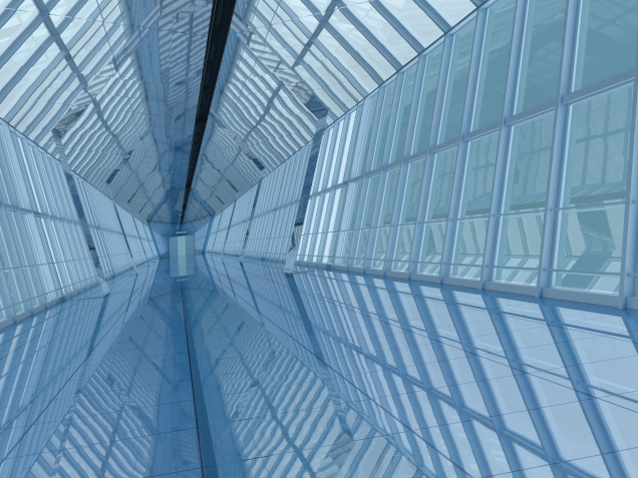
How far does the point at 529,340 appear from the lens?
718cm

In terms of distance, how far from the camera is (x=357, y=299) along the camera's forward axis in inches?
521

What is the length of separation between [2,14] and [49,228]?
514 inches

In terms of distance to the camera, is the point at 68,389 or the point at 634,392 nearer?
the point at 634,392

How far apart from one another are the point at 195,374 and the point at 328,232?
17114mm

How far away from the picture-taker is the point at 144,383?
7.52 metres

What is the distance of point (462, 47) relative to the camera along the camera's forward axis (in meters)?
34.2

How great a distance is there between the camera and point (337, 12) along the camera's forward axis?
38.1ft

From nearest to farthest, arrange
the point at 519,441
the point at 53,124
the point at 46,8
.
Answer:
the point at 519,441 → the point at 46,8 → the point at 53,124

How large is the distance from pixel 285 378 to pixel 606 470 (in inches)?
138

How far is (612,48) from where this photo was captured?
36.7 m

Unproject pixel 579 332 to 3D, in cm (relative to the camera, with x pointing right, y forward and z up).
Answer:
(208, 726, -72)

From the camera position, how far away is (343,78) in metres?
18.8

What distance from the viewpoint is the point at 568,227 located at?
106ft

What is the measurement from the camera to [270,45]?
41.5 ft

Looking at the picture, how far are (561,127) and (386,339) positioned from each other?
3.80m

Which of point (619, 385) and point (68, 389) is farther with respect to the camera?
point (68, 389)

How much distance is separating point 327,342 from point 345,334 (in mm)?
489

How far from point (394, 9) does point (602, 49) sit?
26775 millimetres

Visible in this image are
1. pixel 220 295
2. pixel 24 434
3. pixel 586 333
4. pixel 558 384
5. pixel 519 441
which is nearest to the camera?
pixel 519 441

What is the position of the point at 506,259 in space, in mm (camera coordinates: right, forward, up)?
(6306, 30089, -679)

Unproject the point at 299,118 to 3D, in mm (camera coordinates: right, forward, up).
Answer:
(-600, 24725, 3310)

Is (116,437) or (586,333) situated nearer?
(116,437)
